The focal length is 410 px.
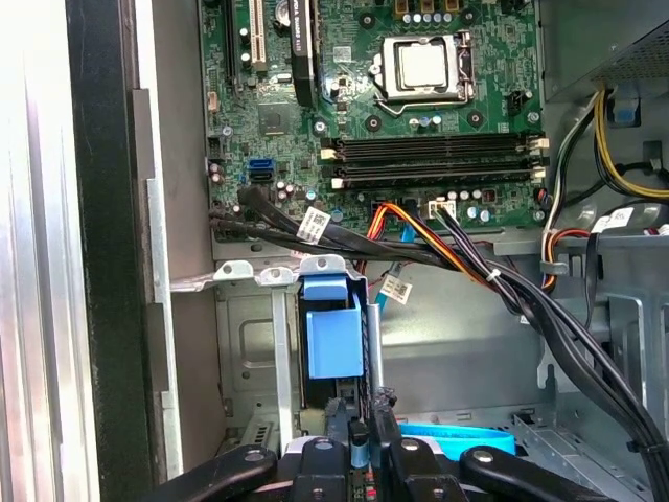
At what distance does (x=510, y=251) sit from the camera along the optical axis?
1.025 ft

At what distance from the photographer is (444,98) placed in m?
0.299

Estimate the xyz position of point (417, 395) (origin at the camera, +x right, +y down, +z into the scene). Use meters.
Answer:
(0.065, 0.109, 0.322)

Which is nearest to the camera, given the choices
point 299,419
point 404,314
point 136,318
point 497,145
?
point 136,318

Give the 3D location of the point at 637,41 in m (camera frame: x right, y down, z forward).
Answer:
(0.165, -0.117, 0.224)

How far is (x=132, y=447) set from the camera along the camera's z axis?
142 millimetres

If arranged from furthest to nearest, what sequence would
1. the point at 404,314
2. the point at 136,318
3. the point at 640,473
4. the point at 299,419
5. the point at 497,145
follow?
1. the point at 404,314
2. the point at 497,145
3. the point at 640,473
4. the point at 299,419
5. the point at 136,318

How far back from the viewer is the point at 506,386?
0.325 meters

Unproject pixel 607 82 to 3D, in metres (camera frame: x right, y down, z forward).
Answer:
(0.187, -0.119, 0.279)

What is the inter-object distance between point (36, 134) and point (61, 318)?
0.141 metres

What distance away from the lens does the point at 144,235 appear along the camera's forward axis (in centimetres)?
14.5

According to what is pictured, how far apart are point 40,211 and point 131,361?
0.238 meters

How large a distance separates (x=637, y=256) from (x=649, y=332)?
4.0 centimetres

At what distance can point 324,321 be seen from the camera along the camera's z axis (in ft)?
0.526

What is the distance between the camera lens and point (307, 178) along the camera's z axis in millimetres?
299

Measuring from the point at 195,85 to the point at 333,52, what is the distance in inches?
3.98

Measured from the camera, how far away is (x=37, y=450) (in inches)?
12.28

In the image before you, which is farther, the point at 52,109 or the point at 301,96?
the point at 52,109

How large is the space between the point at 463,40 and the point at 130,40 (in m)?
0.242

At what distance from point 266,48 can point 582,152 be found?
0.815 ft

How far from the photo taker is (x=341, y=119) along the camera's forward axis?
0.300m

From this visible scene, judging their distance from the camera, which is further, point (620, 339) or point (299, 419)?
point (620, 339)

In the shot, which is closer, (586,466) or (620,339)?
(586,466)
